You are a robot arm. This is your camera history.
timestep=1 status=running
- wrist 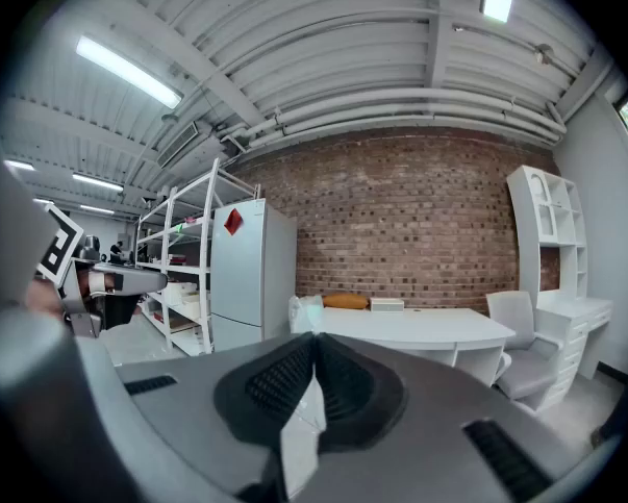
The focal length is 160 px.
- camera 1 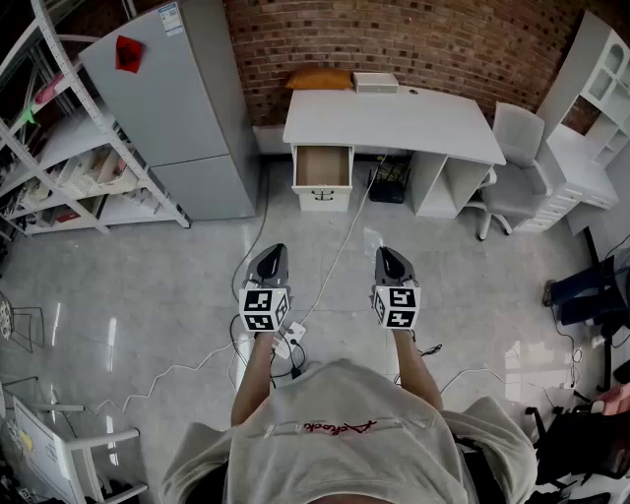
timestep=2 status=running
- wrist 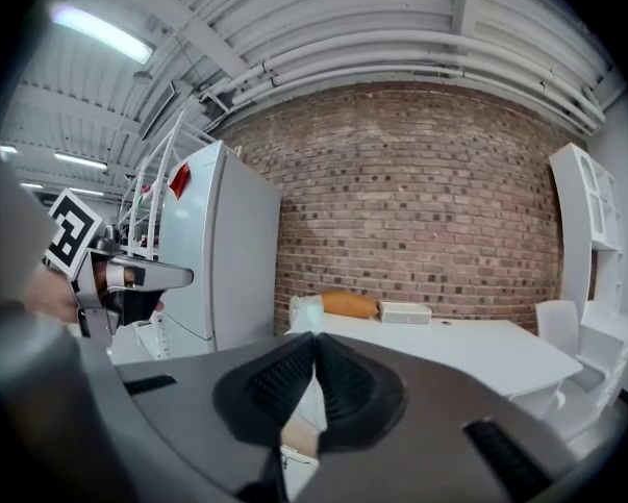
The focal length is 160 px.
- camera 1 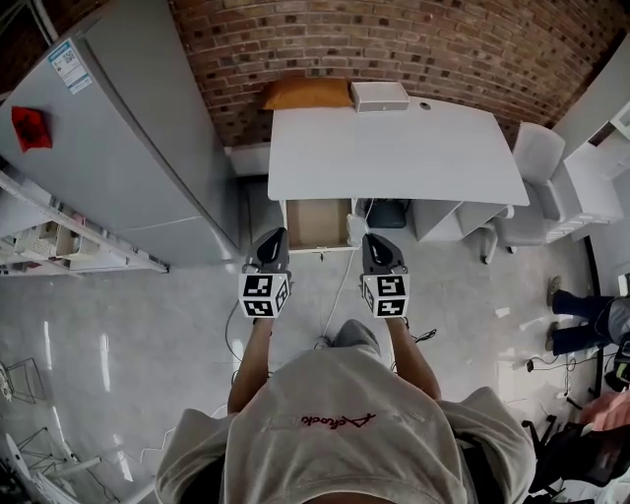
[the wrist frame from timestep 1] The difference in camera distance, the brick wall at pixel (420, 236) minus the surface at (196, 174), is -1.1 m.
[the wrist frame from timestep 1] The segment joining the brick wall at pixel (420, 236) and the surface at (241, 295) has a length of 1.5 m.
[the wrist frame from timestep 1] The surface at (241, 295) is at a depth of 1.0 m.
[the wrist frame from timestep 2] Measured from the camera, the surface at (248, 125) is 1.4 m away.
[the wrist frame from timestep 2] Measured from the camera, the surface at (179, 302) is 0.6 m away.
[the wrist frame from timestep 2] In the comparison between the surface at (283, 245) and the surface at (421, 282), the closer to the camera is the surface at (421, 282).
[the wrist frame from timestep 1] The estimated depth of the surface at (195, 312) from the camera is 1.1 m.
